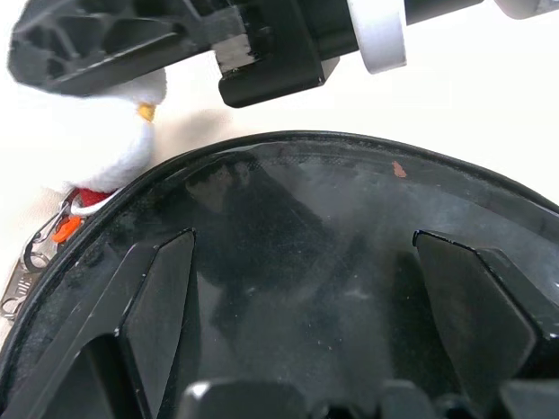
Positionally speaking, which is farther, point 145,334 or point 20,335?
point 20,335

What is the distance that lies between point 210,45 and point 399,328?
88 mm

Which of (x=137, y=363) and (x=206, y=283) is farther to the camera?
(x=206, y=283)

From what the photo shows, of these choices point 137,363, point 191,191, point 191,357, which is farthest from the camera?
point 191,191

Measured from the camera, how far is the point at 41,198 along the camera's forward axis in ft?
0.424

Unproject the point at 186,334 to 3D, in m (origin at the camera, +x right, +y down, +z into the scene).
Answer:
(-0.025, 0.034, 0.095)

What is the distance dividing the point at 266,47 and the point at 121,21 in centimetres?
3.5

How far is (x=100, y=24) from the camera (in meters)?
0.084

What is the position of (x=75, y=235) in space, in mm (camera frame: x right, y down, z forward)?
(-66, 8, 113)

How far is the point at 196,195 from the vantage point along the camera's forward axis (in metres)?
0.125

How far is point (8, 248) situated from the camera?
4.74 inches

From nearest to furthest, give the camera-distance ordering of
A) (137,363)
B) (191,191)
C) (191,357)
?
(137,363), (191,357), (191,191)

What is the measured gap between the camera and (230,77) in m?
0.108

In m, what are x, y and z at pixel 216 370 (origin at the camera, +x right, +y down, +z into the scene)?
(-0.016, 0.041, 0.089)

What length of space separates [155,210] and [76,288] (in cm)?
3.4

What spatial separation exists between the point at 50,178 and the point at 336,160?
0.335 feet

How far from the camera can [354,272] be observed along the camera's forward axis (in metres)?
0.105

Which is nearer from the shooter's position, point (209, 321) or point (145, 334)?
point (145, 334)

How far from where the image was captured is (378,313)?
96mm

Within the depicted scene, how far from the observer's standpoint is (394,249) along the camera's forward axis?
0.108 m

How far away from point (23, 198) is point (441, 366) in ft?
0.484

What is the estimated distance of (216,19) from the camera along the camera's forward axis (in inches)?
3.25

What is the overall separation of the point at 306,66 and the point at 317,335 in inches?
2.88
